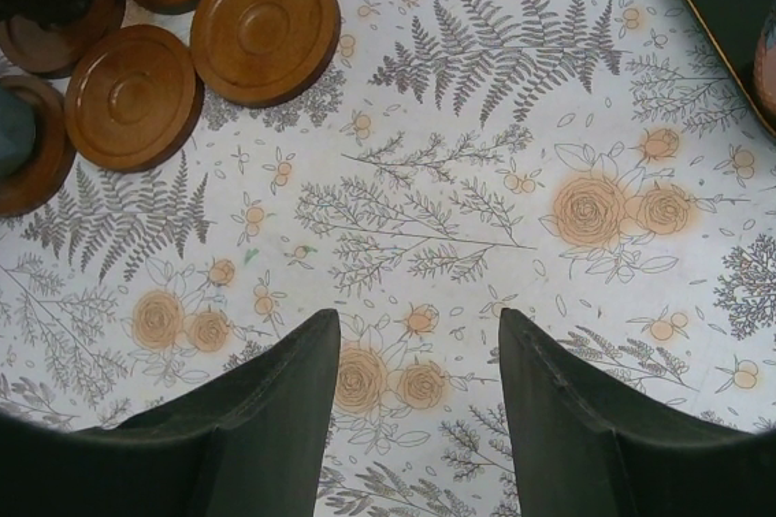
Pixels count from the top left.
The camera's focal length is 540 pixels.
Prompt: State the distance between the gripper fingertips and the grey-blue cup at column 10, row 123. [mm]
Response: Roughly 373 mm.

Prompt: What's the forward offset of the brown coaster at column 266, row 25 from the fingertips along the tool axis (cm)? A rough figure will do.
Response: Roughly 28 cm.

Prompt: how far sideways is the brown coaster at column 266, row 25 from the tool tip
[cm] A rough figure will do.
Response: Left: 11 cm.

